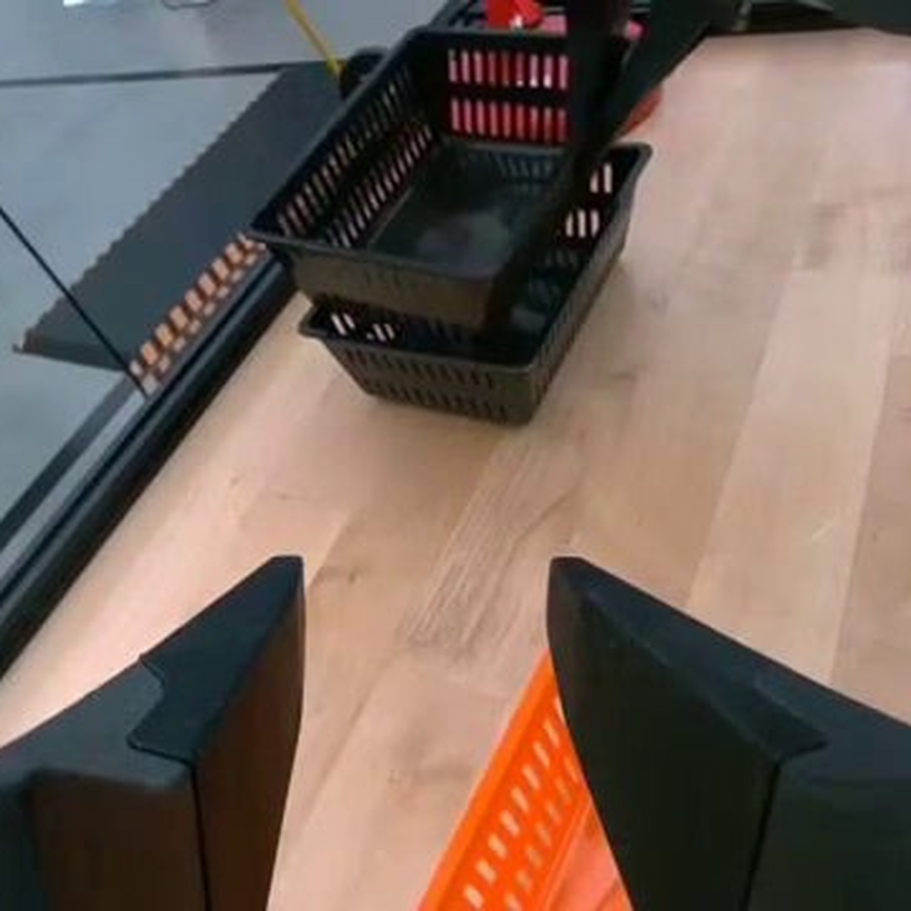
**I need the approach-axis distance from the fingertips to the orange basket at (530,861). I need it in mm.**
86 mm.

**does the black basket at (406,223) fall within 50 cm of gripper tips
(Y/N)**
Y.

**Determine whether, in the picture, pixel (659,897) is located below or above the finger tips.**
Below.

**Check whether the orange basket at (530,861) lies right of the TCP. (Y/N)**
Y.

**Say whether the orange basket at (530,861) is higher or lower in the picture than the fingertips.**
Lower.

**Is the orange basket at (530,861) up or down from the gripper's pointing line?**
Down.

